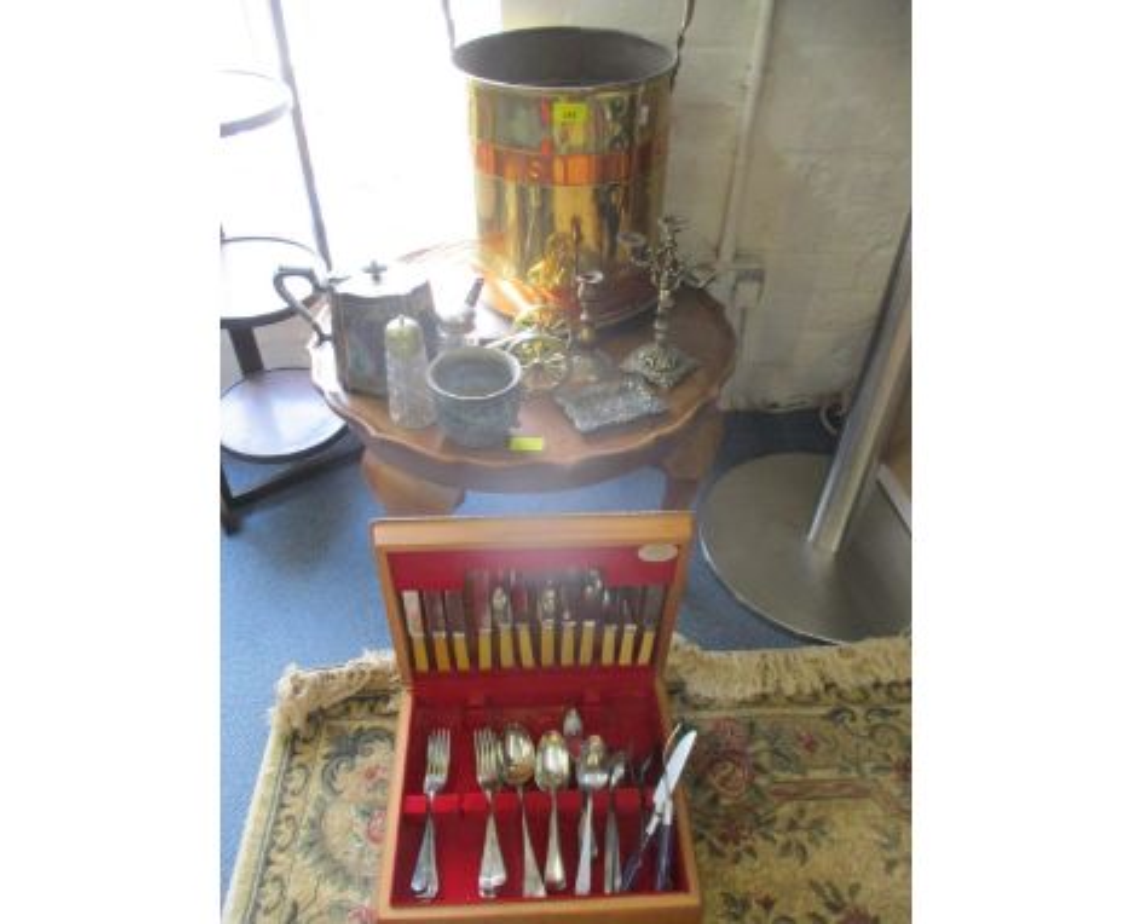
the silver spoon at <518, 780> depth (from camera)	4.1 feet
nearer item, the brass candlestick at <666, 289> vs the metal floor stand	the brass candlestick
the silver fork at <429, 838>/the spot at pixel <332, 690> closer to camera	the silver fork at <429, 838>
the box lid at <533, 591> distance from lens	3.9 feet
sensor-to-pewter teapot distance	4.0 feet
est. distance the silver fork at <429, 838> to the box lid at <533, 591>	1.0 feet
